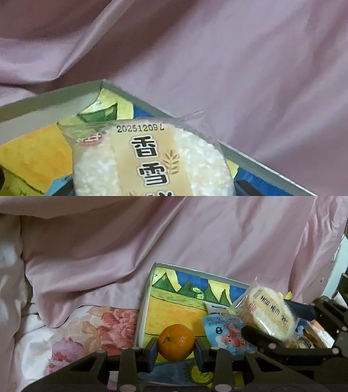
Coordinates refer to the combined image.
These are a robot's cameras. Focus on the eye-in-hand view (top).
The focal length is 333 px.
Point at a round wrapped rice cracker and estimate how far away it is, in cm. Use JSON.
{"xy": [153, 192], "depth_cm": 12.2}
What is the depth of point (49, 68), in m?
0.34
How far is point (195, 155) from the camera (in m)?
0.14
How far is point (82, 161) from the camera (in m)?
0.13
